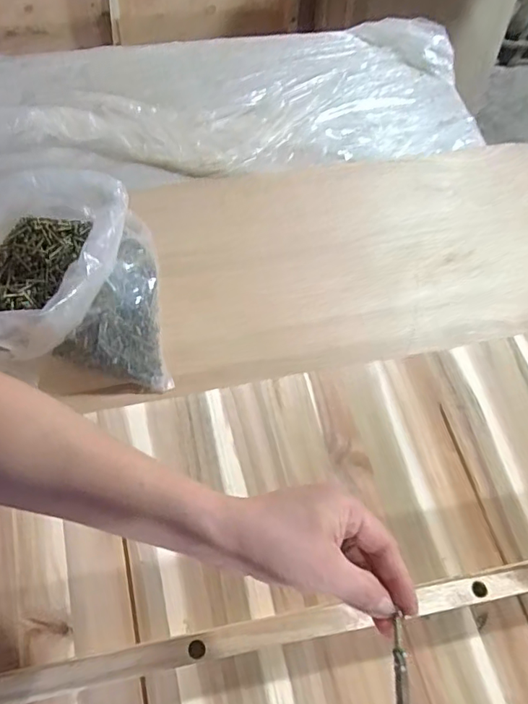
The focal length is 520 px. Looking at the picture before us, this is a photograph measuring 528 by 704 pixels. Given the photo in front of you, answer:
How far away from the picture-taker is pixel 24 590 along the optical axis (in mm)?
436

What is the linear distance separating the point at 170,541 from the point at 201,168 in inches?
22.58

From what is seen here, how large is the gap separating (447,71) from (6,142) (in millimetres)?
744

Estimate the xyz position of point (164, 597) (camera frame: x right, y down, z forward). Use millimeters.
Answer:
(-89, 212, 456)

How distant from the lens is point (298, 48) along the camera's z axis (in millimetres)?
908

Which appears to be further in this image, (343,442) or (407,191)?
(407,191)

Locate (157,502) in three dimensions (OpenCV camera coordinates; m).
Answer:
(-0.067, 0.092, 0.318)

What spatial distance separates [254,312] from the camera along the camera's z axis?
62.1 cm

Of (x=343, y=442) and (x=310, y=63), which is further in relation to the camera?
(x=310, y=63)

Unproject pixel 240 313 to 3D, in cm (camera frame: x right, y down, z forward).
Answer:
(-3.1, -4.7, 61.8)

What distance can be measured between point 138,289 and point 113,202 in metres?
0.09

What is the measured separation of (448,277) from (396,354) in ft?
0.46

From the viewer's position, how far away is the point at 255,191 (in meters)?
0.71

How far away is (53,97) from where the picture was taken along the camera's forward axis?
766 millimetres

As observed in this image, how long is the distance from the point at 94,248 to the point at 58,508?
23.9 centimetres

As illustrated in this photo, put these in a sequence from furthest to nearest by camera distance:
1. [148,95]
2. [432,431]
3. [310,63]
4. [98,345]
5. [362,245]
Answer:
[310,63], [148,95], [362,245], [432,431], [98,345]

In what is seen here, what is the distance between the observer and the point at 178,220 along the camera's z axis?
647mm

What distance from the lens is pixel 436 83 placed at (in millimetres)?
911

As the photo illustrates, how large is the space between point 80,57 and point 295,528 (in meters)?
0.81

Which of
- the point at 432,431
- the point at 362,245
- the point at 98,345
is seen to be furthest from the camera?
the point at 362,245

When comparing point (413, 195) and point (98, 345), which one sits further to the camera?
point (413, 195)

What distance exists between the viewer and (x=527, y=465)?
1.876ft

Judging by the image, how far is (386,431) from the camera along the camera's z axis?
564mm
